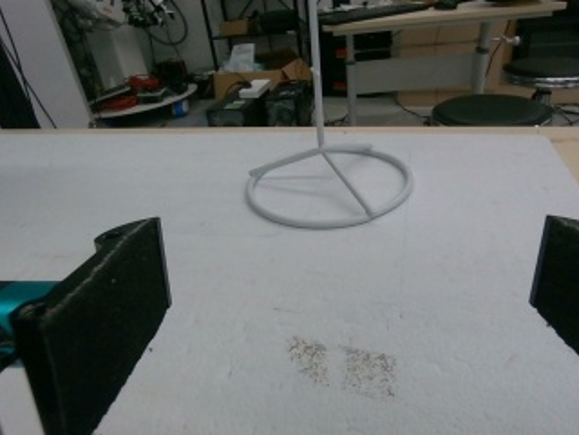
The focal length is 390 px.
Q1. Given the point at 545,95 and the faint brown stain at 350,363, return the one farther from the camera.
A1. the point at 545,95

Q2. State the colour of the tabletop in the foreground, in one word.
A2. White

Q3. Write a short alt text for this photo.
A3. Gripper facing a round wire stand on a table

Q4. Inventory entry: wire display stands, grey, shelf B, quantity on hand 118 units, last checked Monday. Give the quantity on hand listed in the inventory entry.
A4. 118 units

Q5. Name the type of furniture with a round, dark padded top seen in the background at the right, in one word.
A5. Stool

